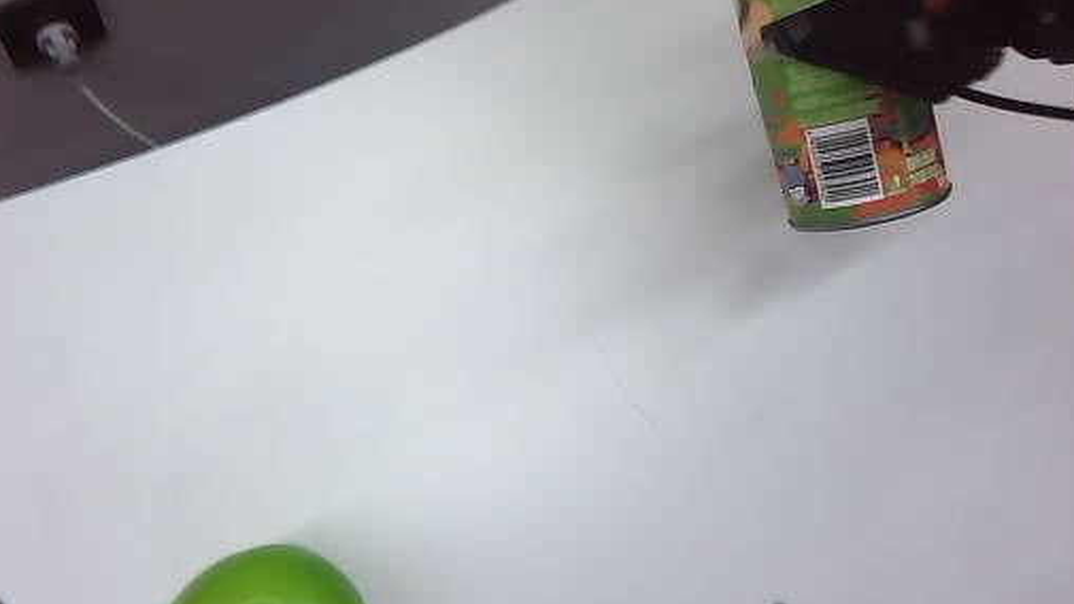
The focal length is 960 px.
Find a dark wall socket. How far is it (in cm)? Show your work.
Pixel: (47, 18)
Edges: (3, 45), (99, 10)
Span in pixels = √((99 - 3)² + (45 - 10)²) = 102 px
Actual span ≈ 8.9 cm
Distance from the camera = focal length × actual span / span in pixels = 960 × 8.9 / 102 = 83.8 cm
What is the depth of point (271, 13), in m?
1.044
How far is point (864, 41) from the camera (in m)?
0.343
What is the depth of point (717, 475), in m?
0.453
